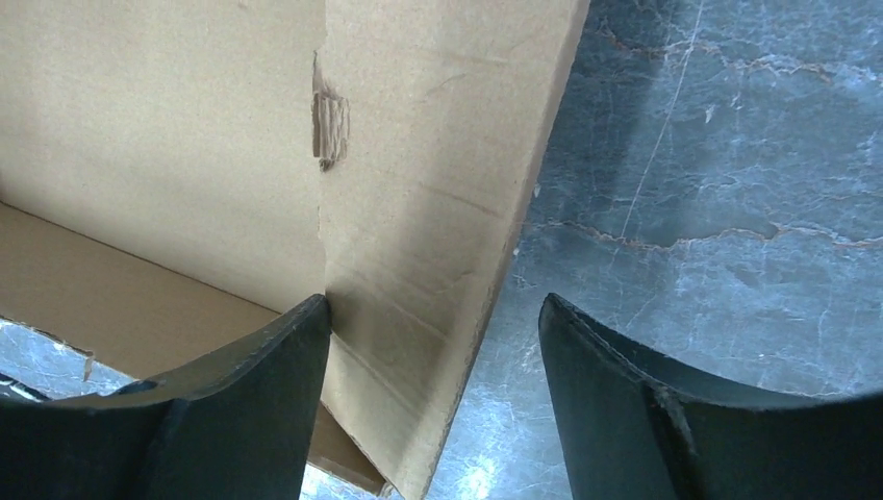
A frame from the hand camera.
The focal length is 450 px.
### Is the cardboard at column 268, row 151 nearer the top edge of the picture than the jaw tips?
Yes.

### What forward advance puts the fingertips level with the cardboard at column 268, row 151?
It's 6 cm.

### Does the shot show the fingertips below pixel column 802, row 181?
Yes.

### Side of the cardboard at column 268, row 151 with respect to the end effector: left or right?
That's left.

